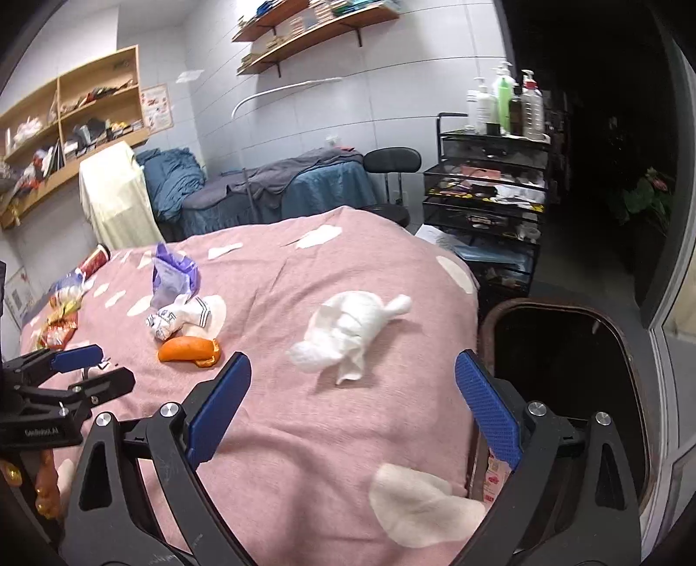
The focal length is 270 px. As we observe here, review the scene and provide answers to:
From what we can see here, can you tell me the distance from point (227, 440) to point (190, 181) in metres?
2.181

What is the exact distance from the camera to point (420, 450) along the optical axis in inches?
5.40

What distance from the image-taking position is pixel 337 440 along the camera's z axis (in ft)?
0.441

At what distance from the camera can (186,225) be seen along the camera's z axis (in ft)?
5.480

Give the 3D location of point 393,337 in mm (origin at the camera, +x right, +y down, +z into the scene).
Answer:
(32, 44, 206)

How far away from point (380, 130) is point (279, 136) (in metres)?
0.849

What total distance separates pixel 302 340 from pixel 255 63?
1.894m

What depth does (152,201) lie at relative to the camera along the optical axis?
172.2 cm

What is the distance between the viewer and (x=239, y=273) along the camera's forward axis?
34.5 centimetres

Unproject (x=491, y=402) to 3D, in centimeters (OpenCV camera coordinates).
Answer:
(4.9, 4.2, 7.9)

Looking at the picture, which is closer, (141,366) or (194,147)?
(141,366)

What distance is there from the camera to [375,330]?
206 millimetres

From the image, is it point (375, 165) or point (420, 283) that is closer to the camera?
point (420, 283)

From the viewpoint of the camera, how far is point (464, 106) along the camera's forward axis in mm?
956

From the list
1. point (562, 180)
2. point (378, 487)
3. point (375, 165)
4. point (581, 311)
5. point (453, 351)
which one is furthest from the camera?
point (562, 180)

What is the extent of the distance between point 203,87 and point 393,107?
88.35 inches

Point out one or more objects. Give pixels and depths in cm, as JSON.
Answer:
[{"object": "tissue wad", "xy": [348, 333], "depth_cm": 19.6}, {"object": "crumpled wrapper", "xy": [174, 320], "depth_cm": 27.0}, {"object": "peel", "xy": [189, 349], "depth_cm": 25.3}, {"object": "plastic bag", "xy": [172, 279], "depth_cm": 30.9}, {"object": "blanket", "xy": [279, 418], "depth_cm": 15.6}, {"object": "bin", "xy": [566, 348], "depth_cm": 28.4}]

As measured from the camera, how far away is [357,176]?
1243 mm
